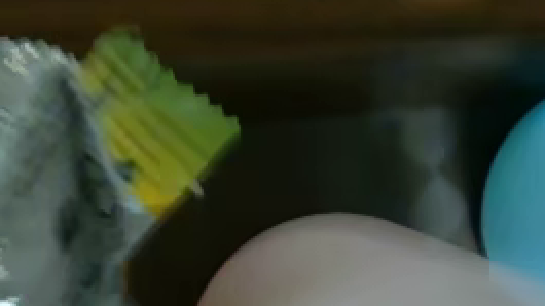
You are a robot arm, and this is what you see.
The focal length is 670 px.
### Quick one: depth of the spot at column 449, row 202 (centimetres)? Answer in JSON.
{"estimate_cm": 15.4}

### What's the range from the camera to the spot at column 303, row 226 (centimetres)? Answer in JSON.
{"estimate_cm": 14.3}

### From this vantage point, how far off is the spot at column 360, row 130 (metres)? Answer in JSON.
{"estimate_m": 0.149}

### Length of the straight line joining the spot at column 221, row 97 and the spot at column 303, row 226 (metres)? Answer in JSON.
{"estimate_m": 0.032}

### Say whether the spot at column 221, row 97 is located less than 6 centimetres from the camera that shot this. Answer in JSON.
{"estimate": false}

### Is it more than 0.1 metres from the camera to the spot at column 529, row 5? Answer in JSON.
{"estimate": true}

